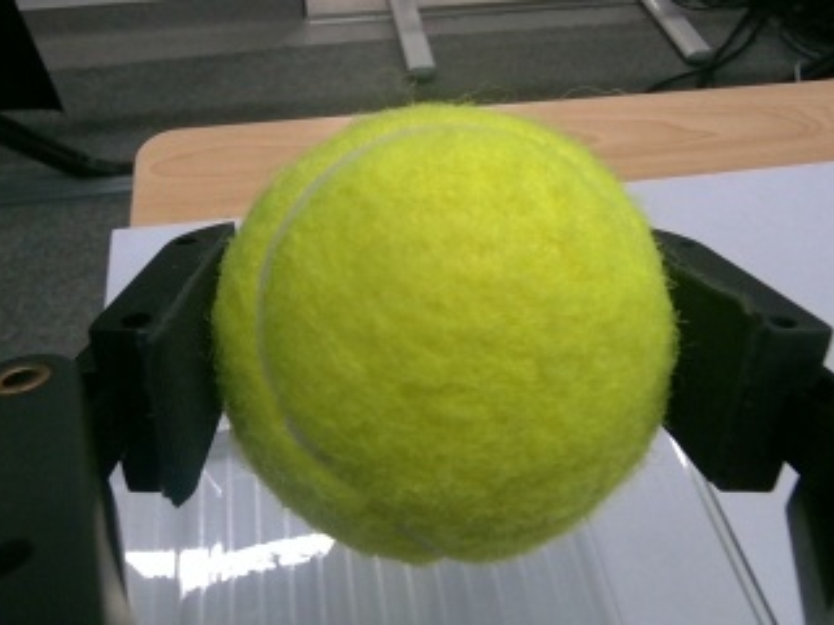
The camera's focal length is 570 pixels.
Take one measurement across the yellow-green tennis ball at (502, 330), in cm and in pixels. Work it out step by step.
Real size ≈ 6.9 cm
Edges: (217, 341), (673, 324)
Size in the image = √((673 − 217)² + (341 − 324)²) = 456 px
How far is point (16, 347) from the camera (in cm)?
99.3
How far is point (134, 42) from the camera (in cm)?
151.9
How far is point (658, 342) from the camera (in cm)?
8.2
